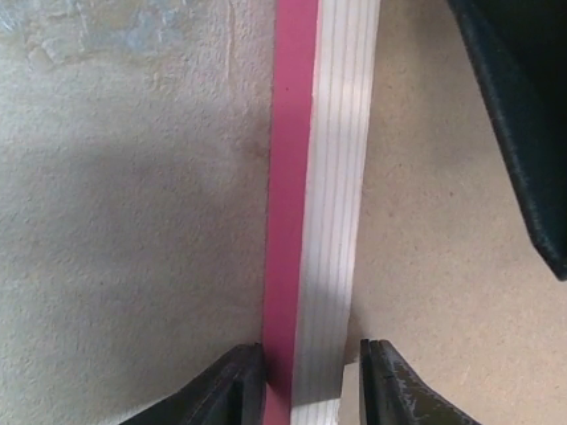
Q1. Pixel (29, 168) is how far from the camera? Round it. Tell me briefly.
A1. Pixel (29, 168) sits about 12 cm away.

Q2. Pixel (476, 329) is how far from the camera? Round it. Tell me briefly.
A2. Pixel (476, 329) sits about 17 cm away.

Q3. Pixel (241, 3) is how far from the camera? Round it. Tell me briefly.
A3. Pixel (241, 3) sits about 13 cm away.

